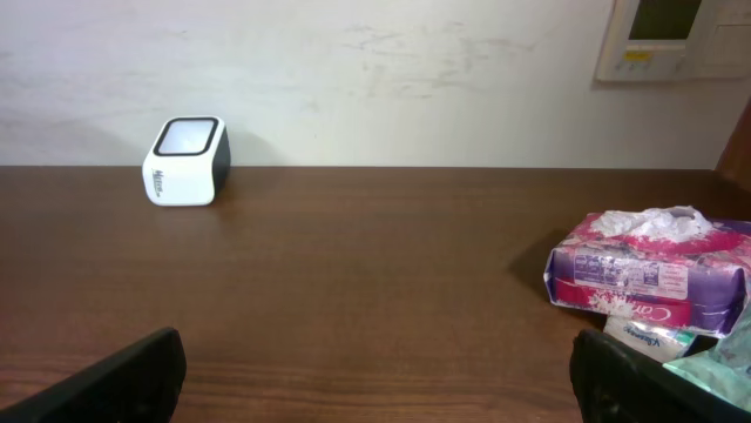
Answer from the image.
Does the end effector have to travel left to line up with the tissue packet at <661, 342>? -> No
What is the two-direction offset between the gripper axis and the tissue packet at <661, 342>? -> Move 0.216 m right and 0.136 m down.
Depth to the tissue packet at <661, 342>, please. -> It's about 0.283 m away.
